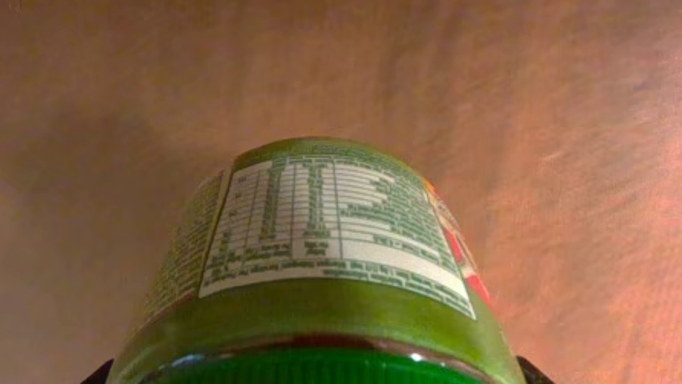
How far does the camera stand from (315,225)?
0.252 feet

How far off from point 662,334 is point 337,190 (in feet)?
0.523

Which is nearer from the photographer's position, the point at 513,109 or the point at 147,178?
the point at 513,109

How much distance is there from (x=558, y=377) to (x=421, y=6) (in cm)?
15.1

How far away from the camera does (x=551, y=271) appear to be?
190 millimetres

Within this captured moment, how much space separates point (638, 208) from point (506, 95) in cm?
6.1

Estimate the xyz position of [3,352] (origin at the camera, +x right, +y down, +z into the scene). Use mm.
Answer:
(-196, 93, 271)

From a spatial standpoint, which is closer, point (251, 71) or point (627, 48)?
point (627, 48)

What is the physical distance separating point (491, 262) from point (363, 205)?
0.128 m

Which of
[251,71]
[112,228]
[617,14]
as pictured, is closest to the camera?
[617,14]

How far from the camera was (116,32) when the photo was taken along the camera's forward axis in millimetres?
228

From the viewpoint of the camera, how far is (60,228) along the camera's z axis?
250 mm

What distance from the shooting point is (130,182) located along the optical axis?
235 mm

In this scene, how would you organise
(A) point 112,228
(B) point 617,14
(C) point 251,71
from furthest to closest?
(A) point 112,228
(C) point 251,71
(B) point 617,14

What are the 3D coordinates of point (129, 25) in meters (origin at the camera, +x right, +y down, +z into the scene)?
(-0.099, -0.078, 0.226)

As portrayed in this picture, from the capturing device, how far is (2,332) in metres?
0.270

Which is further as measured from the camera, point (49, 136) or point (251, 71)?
point (49, 136)

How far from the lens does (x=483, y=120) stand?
0.191 meters

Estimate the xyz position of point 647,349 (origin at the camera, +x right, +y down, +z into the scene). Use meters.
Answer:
(0.110, 0.057, 0.184)

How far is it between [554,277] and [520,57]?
0.082m

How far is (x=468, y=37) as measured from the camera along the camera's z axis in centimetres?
18.9

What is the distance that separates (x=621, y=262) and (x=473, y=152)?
0.215ft

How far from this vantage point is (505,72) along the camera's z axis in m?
0.187
